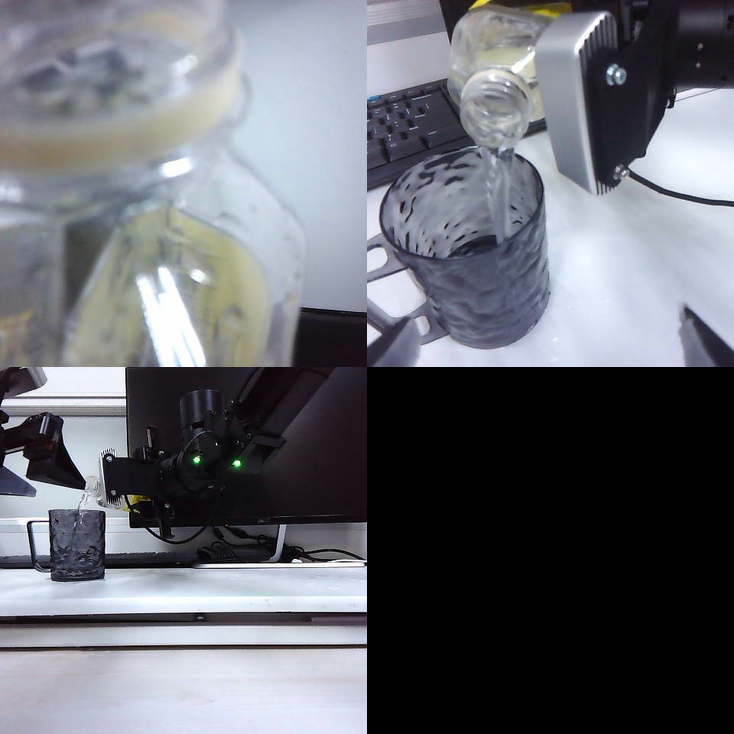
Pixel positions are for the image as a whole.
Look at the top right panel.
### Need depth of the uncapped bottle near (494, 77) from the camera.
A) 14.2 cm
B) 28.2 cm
A

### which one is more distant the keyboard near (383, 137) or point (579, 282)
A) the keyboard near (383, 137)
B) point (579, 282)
A

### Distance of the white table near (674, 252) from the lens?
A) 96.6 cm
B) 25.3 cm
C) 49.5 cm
B

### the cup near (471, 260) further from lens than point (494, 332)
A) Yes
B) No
B

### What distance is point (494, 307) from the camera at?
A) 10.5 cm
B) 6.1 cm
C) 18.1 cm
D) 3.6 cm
C

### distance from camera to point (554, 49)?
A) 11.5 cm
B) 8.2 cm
A

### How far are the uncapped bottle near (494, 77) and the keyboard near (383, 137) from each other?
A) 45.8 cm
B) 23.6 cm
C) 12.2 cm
B

